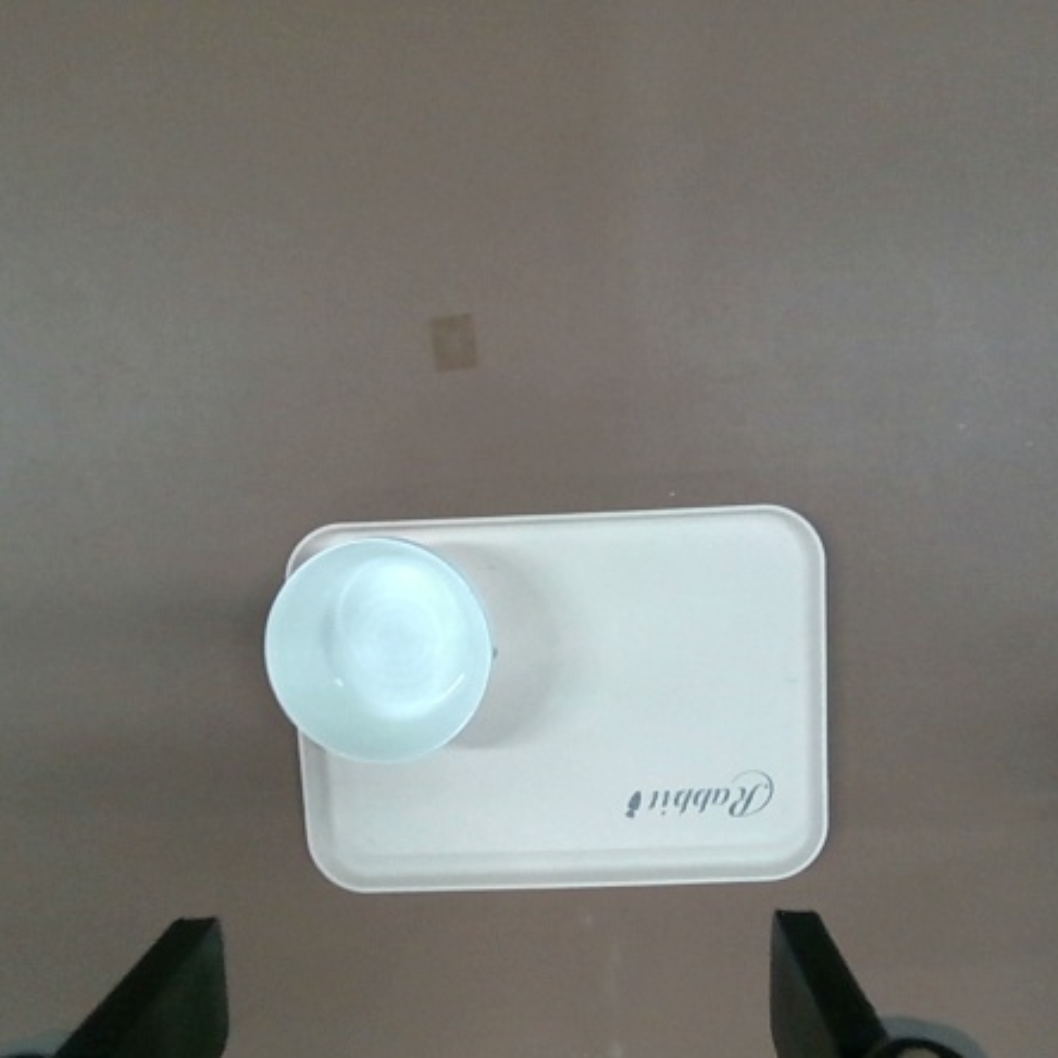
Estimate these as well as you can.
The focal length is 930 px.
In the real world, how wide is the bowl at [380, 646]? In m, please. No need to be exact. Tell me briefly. A gripper closing on the bowl at [380, 646] needs an opening of about 0.12 meters.
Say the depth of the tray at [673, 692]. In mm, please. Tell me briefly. Seen from the camera, the tray at [673, 692] lies at a depth of 536 millimeters.
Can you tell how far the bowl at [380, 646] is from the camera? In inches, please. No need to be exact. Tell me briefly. The camera is separated from the bowl at [380, 646] by 21 inches.
